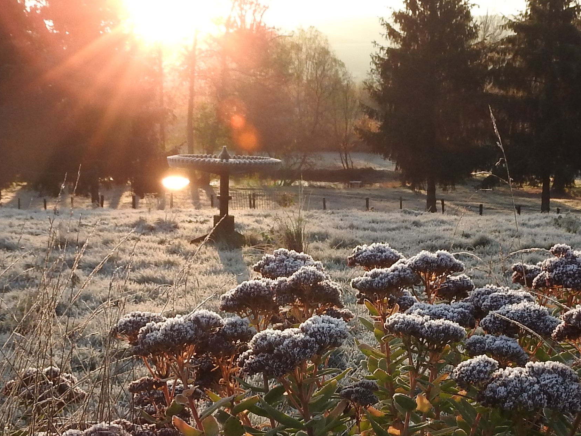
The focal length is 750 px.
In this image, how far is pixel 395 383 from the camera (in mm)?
2718

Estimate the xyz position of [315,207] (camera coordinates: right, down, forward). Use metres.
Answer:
(0.82, -0.32, 25.48)

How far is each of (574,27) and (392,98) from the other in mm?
6629

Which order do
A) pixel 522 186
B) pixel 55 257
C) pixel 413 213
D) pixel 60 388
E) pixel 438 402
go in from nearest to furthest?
pixel 438 402, pixel 60 388, pixel 55 257, pixel 413 213, pixel 522 186

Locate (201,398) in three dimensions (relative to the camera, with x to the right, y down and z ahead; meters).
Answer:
(-0.36, 0.73, 2.97)

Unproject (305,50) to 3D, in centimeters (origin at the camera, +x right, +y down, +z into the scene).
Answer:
(82, -1015, 4645)

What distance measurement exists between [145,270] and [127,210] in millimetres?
9610

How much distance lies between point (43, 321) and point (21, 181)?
25877 millimetres

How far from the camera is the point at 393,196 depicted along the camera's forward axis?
112ft

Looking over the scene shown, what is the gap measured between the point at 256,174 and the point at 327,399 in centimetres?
3950

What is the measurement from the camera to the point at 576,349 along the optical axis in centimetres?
282

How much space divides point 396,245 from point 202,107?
2961 centimetres

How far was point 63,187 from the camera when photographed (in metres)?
4.43

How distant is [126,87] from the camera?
87.2 ft

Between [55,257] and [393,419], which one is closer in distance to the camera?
[393,419]

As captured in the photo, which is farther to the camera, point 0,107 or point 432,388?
point 0,107

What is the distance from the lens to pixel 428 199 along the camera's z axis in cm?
2801

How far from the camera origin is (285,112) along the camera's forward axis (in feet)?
131

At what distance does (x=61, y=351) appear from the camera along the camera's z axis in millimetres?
4403

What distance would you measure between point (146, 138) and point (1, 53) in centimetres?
569

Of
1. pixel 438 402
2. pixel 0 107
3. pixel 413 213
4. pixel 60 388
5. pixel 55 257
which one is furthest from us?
pixel 0 107

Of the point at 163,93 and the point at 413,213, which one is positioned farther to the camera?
the point at 163,93

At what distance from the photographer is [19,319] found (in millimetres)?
4405
